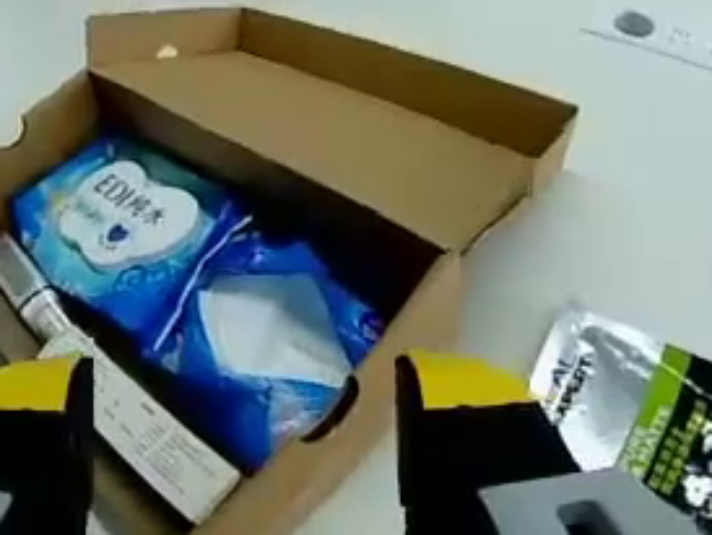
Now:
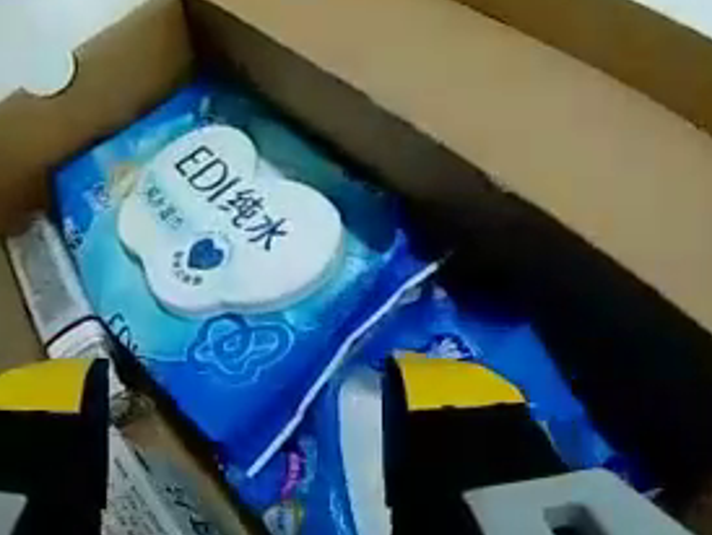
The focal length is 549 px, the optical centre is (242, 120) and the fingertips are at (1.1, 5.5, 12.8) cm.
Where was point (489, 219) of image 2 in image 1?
[286, 190]
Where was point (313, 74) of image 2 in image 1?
[181, 122]
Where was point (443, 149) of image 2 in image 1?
[263, 158]
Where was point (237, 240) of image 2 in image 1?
[136, 223]
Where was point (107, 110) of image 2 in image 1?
[46, 156]
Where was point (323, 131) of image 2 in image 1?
[185, 155]
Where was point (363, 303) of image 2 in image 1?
[211, 245]
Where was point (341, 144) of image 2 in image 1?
[196, 161]
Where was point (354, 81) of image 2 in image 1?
[208, 125]
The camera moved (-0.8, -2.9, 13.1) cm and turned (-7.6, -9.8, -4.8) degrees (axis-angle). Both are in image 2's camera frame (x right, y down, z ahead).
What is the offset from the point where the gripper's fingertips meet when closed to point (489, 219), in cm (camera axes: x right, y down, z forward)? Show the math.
In image 1: (286, 190)
Lens distortion: too large to triangulate
Depth by eye ≈ 13.6 cm
Right of the camera ≈ 6.7 cm
Down from the camera ≈ 2.7 cm
From the fingertips = (right, down, depth) − fingertips = (6.7, 2.7, 13.6) − (1.1, 5.5, 12.8) = (5.6, -2.8, 0.8) cm
Between the fingers? no
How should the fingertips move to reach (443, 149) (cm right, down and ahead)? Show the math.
In image 1: (263, 158)
Lens distortion: too large to triangulate
Depth by eye ≈ 14.1 cm
Right of the camera ≈ 5.4 cm
Down from the camera ≈ 0.8 cm
From the fingertips = (right, down, depth) − fingertips = (5.4, 0.8, 14.1) − (1.1, 5.5, 12.8) = (4.3, -4.7, 1.3) cm
Between the fingers? no
